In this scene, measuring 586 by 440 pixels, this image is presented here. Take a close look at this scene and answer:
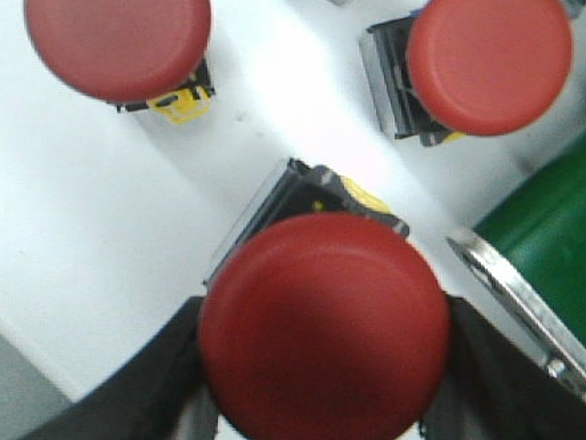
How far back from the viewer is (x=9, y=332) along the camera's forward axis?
0.729 feet

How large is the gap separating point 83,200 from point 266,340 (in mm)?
133

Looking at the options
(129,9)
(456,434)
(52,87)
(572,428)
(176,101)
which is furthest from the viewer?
(52,87)

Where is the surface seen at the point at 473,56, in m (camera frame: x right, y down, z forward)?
(0.041, -0.037, 0.145)

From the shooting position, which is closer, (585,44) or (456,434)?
(456,434)

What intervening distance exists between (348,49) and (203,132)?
2.20 inches

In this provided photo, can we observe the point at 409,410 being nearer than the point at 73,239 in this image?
Yes

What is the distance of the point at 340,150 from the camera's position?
8.75 inches

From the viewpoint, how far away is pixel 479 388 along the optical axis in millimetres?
94

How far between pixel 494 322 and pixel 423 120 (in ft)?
0.296

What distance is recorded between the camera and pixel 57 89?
211 millimetres

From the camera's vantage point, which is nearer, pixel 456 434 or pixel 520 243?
pixel 456 434

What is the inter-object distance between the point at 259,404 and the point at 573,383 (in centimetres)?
10.8

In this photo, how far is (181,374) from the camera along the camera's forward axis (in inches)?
3.79

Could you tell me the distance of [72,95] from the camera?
0.695 feet

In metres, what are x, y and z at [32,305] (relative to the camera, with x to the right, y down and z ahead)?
(-0.085, 0.028, 0.221)

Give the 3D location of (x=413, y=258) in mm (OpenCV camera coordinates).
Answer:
(20, 6, 108)

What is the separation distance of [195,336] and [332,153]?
0.407 feet

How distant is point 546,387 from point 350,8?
0.520ft

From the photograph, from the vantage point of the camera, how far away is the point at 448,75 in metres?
0.146

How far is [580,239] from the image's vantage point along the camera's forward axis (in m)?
0.159

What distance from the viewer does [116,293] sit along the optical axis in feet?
0.729

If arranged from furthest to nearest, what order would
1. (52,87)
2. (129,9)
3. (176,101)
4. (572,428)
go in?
1. (52,87)
2. (176,101)
3. (129,9)
4. (572,428)
